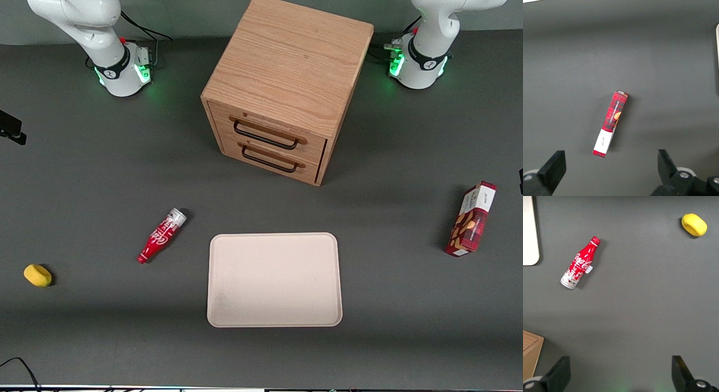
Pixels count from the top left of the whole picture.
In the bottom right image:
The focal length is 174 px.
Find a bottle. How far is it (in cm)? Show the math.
Position in the image: (580, 264)
Edge pixels: (567, 287), (599, 238)
Size in pixels = √((599 - 567)² + (287 - 238)²) = 59 px
True size ≈ 19.2 cm
Depth = focal length × true size / size in pixels = 174 × 19.2 / 59 = 56.6 cm
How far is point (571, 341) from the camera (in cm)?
65.3
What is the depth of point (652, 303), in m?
0.621
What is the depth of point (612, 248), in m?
0.584
